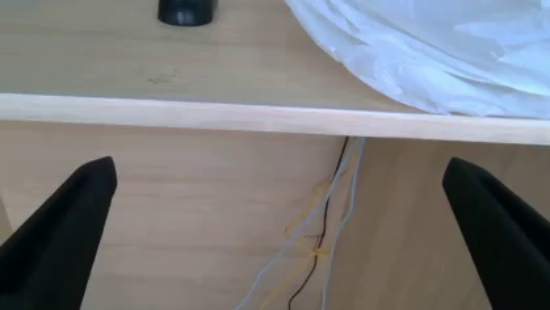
<question>Is pixel x=313, y=57 more in the foreground than pixel x=160, y=166?</question>
<answer>Yep.</answer>
<question>Which one is more in the foreground, pixel x=138, y=269 or pixel x=373, y=93? Reply in plain English.</question>
<answer>Closer: pixel x=373, y=93</answer>
<question>Given pixel x=125, y=42 and pixel x=250, y=273, return the one farther from the camera. Reply in plain English.</question>
<answer>Pixel x=250, y=273 sits farther back.</answer>
